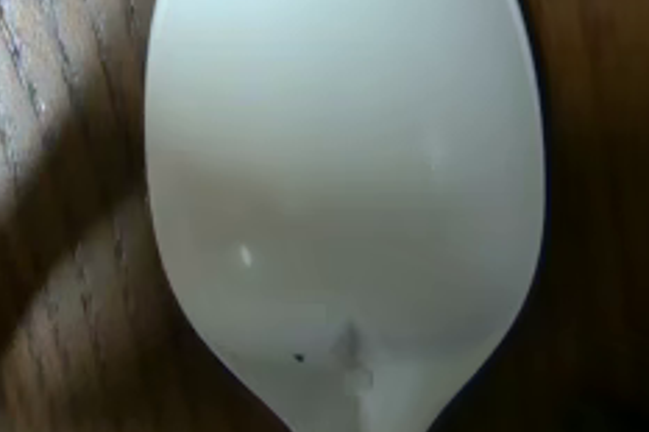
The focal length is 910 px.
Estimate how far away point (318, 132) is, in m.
0.09
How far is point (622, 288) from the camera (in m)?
0.09
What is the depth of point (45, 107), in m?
0.09
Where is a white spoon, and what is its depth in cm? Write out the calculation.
Pixel: (346, 185)
Opposite edges: (155, 211), (545, 188)
Apparent size = √((545 − 155)² + (211 − 188)²) = 391 px
True size ≈ 3.8 cm
Distance from the camera = focal length × true size ÷ apparent size = 910 × 3.8 ÷ 391 = 8.8 cm
